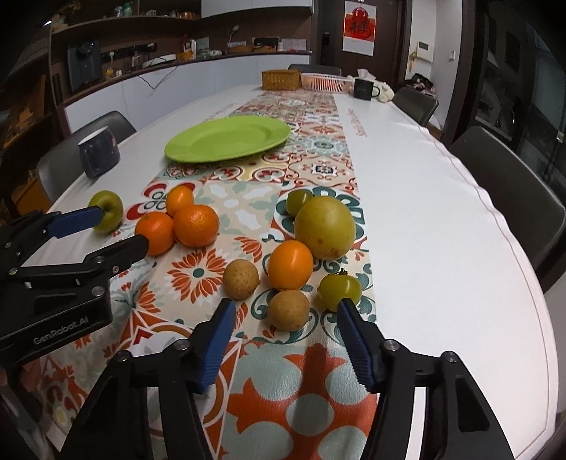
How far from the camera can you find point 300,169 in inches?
11.07

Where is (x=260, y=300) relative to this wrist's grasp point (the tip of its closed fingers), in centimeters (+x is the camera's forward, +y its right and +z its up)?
(2.5, -2.0, -0.5)

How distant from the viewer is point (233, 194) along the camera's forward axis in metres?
0.241

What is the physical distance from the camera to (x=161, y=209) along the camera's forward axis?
0.226 meters

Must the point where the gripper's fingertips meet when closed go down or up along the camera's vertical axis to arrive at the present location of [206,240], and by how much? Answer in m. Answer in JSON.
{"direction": "up", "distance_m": 0.039}

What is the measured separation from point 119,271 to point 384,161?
14.62 inches

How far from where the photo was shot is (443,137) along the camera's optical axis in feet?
4.569

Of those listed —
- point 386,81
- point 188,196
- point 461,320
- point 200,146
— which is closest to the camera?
point 461,320

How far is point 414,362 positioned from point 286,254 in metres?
0.105

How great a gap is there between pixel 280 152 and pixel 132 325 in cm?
29.9

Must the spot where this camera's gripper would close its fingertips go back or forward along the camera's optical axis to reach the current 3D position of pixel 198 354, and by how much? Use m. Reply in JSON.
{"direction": "back", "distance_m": 0.059}

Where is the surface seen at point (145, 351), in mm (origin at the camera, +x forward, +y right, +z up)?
(120, -102, -78)

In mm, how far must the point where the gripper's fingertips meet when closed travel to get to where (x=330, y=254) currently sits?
50

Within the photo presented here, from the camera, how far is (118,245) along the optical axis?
10.7cm

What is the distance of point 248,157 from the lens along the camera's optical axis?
30.4 centimetres

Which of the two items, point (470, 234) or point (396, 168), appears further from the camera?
point (396, 168)

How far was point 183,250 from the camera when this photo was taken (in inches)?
7.25

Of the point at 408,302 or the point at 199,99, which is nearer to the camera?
the point at 408,302

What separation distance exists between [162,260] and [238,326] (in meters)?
0.097

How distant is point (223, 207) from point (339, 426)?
22.2 cm

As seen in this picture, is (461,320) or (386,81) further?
(386,81)

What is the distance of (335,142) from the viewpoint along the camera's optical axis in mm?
354

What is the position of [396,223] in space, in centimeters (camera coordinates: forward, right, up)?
(21.5, 11.9, 2.2)

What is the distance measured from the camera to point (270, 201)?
0.232 m

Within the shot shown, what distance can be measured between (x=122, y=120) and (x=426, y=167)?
827mm

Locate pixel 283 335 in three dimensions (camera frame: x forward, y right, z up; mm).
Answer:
(138, -2, -61)

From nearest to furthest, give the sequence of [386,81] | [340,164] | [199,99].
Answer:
[340,164] < [199,99] < [386,81]
